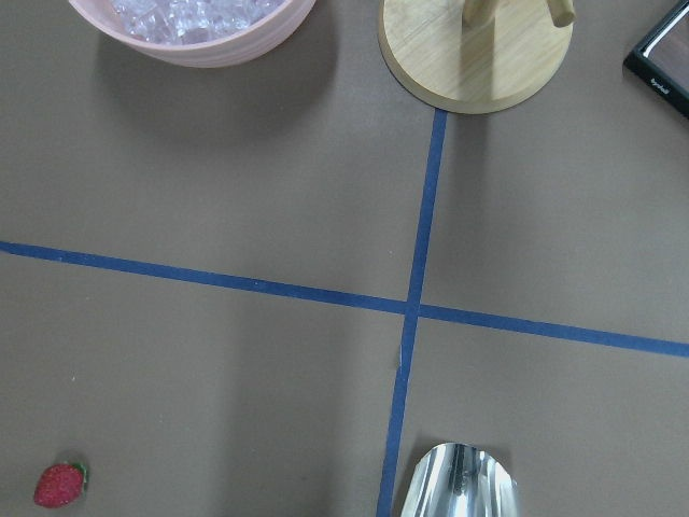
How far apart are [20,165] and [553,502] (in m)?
0.498

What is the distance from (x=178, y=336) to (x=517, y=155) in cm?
30.0

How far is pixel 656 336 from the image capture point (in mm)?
366

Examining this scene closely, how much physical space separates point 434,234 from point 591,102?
0.520ft

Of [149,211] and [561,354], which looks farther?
[149,211]

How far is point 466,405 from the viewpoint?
0.372 m

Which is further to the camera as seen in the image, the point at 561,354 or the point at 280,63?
the point at 280,63

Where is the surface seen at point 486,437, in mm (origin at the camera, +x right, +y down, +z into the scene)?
(104, 134, 369)

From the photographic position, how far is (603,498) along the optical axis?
35.9cm

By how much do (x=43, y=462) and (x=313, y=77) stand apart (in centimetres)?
37.6

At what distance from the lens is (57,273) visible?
15.96 inches

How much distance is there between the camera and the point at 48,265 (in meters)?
0.407

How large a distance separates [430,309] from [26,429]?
335 millimetres

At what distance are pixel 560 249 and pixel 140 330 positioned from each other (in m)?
0.332

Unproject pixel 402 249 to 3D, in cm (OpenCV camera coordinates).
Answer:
(4.4, -0.6, 38.5)

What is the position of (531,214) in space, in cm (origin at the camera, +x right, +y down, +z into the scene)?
(14.2, -3.2, 38.1)

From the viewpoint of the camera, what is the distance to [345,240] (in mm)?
390

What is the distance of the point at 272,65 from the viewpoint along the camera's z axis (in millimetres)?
406

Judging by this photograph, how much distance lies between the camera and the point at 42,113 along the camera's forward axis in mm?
418

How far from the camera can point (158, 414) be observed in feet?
1.275

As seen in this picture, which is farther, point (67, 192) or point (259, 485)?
point (67, 192)
